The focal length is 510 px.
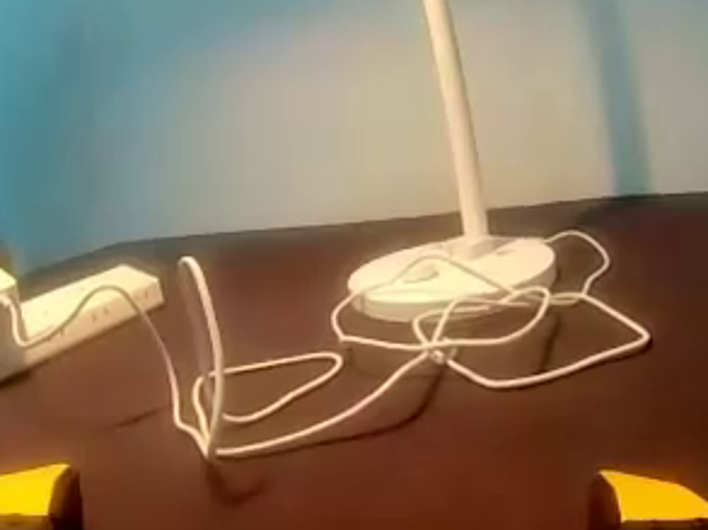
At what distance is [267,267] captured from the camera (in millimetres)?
519

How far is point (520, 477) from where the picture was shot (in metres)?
0.150

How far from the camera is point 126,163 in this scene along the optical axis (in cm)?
91.1

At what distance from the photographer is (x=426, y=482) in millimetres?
159

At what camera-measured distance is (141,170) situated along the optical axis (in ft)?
2.941

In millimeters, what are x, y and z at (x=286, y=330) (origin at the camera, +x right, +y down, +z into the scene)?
(-43, 42, 321)

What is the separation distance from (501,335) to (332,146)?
498 mm

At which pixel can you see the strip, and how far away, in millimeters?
(54, 320), 338 millimeters

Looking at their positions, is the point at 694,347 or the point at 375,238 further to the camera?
the point at 375,238

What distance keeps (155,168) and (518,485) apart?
34.38 inches

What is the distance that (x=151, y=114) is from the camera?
84.3 centimetres

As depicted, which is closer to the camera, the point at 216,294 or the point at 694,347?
the point at 694,347

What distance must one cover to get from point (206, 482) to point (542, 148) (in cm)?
52.9

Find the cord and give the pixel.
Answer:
[283,388]

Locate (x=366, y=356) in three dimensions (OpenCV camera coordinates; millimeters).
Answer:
(6, 48, 264)

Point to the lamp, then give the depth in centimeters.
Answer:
(433, 25), 32.7 centimeters

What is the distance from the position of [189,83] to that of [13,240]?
35.24 inches

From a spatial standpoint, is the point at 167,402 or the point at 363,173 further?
the point at 363,173

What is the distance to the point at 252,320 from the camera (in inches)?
13.93

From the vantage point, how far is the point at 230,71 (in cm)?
73.8
